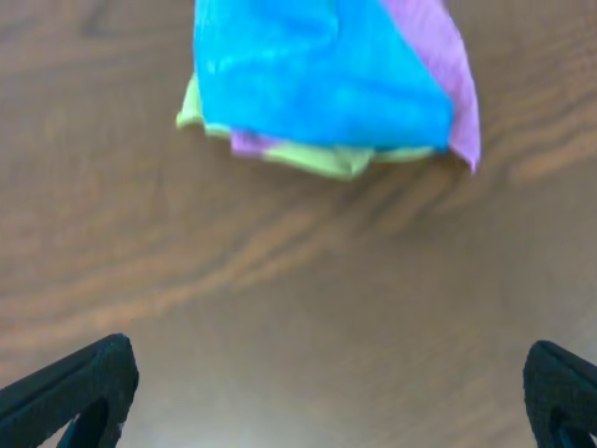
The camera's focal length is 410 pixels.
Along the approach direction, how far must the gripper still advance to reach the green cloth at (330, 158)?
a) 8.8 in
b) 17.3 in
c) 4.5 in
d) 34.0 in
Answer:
a
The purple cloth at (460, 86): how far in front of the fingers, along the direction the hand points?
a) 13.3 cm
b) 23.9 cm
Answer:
b
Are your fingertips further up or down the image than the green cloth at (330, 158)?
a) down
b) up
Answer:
a
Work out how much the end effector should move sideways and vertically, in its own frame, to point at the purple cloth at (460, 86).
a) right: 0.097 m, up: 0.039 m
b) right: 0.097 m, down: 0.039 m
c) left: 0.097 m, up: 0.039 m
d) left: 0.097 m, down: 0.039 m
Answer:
a
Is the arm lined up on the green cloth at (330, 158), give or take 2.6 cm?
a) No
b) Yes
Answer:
b
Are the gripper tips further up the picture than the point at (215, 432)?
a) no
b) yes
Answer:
b
